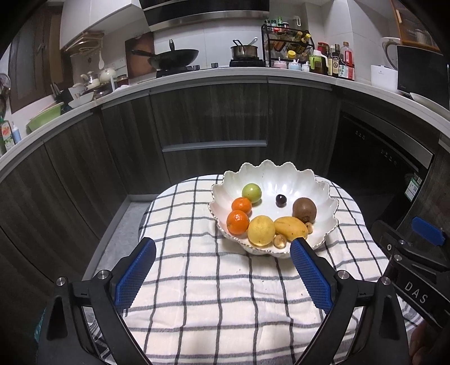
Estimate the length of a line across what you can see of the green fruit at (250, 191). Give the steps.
True size ≈ 4.8 cm
Edges: (244, 187), (260, 198)
Size in pixels = √((260 - 244)² + (198 - 187)²) = 19 px
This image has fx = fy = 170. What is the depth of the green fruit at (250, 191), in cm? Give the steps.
Depth = focal length · true size / size in pixels = 170 · 4.8 / 19 = 42.9 cm
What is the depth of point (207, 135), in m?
0.888
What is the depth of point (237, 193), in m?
0.447
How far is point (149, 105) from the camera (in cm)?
77.6
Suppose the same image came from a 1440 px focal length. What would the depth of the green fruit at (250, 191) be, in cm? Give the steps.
Depth = focal length · true size / size in pixels = 1440 · 4.8 / 19 = 363.8 cm
